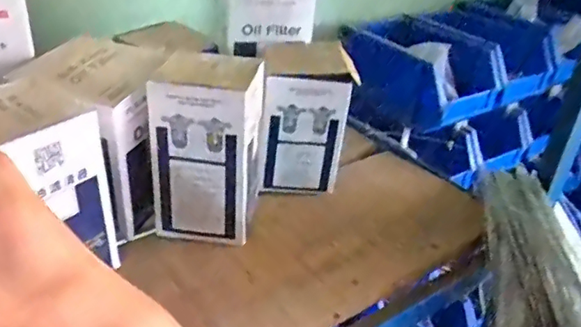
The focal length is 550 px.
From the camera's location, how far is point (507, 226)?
0.498 m

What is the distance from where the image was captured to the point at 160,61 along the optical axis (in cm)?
53.4

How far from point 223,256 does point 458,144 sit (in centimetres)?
59.9

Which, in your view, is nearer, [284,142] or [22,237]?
[22,237]

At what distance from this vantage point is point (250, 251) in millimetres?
511

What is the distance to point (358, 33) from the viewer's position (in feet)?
3.098

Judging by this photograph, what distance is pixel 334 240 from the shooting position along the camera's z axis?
1.707 feet

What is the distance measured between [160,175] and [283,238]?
13.0 cm

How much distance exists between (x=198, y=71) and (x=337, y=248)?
0.206 metres

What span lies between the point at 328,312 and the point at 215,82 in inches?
8.49

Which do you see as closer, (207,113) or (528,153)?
(207,113)

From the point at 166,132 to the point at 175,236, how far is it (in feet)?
0.350

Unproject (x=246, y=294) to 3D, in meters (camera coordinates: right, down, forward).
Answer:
(-0.037, 0.112, 0.470)

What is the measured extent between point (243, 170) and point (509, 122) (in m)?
0.690

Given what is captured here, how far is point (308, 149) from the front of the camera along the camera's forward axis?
1.901 feet

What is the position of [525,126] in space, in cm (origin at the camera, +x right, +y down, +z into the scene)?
(44.6, -6.9, 104.2)

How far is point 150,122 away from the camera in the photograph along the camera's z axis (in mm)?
476

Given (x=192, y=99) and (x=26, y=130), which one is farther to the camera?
(x=192, y=99)

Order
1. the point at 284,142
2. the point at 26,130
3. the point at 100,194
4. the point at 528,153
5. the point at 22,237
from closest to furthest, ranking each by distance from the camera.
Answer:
the point at 22,237 < the point at 26,130 < the point at 100,194 < the point at 284,142 < the point at 528,153

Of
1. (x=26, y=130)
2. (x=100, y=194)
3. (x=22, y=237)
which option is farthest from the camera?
(x=100, y=194)

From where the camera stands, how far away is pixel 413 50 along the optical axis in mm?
872

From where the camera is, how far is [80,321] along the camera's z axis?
276 millimetres

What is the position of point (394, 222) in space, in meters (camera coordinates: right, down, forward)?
(0.110, 0.062, 0.583)
